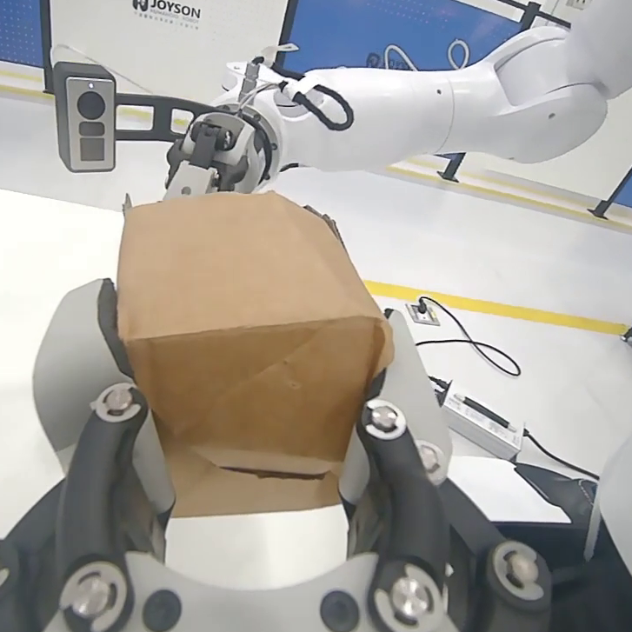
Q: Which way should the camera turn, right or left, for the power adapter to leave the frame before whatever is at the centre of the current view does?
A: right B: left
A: B: left
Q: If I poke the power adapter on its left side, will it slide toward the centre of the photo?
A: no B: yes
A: A: no
